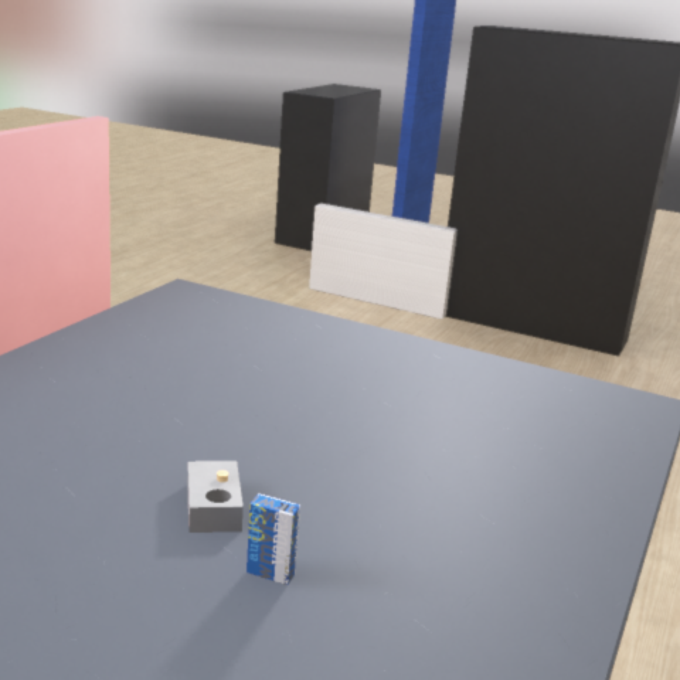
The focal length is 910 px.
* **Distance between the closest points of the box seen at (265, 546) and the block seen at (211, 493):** 1.7 inches
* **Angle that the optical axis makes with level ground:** 22°
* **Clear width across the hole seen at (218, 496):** 0.9 inches
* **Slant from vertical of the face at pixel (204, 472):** 90°
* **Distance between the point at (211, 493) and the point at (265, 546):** 3.8 inches
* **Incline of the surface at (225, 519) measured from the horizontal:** 90°
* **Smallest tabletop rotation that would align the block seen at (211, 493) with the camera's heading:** 12°
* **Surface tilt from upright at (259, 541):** 0°
